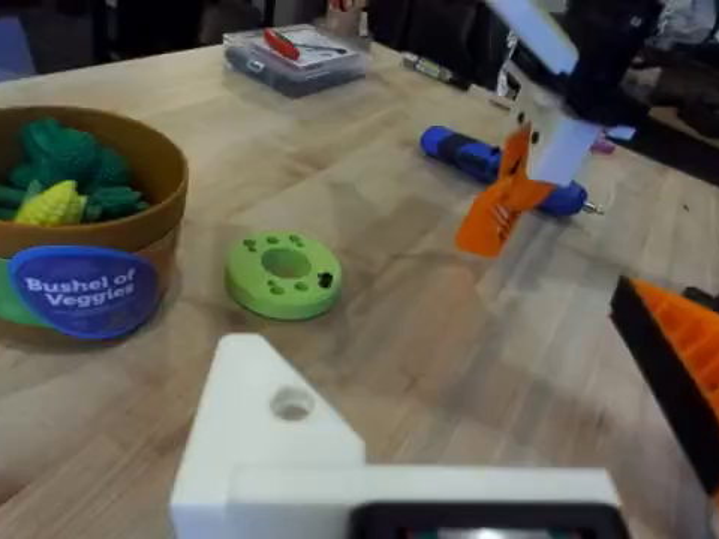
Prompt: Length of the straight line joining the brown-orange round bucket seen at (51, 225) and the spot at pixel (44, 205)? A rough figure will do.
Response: Approximately 10 millimeters.

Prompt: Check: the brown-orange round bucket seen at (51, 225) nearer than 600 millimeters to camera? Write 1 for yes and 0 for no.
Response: 1

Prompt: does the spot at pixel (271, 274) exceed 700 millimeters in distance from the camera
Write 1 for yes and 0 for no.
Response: 0

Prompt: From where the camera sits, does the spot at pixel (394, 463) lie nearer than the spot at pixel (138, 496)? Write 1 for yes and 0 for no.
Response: 0

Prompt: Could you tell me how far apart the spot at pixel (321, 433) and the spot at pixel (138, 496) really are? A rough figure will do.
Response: Approximately 213 millimeters.

